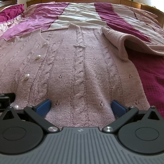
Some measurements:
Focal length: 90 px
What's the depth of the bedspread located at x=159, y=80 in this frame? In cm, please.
It's 15.8 centimetres away.
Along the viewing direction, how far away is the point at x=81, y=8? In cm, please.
Around 67.4 centimetres.
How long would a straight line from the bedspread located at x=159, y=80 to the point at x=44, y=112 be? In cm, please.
Around 23.1 centimetres, point to point.
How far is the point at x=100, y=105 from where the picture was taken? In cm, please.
13.4 centimetres, roughly.
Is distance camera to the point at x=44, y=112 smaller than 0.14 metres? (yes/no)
Yes
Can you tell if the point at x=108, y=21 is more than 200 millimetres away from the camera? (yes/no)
Yes
